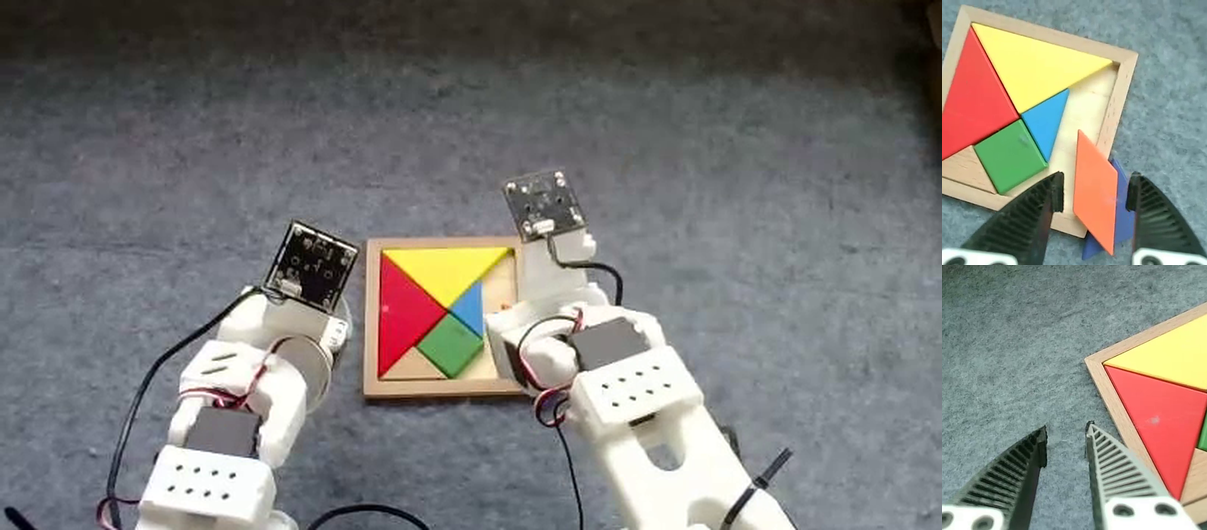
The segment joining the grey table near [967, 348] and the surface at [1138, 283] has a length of 0.159 m.
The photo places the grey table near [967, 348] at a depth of 0.224 m.
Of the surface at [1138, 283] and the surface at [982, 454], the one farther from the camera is the surface at [1138, 283].
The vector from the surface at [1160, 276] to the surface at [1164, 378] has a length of 0.099 m.
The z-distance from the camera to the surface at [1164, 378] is 0.167 m.
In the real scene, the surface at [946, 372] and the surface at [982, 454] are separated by 0.088 m, point to point.
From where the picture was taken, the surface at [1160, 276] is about 0.211 m away.
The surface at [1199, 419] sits 0.153 m from the camera.
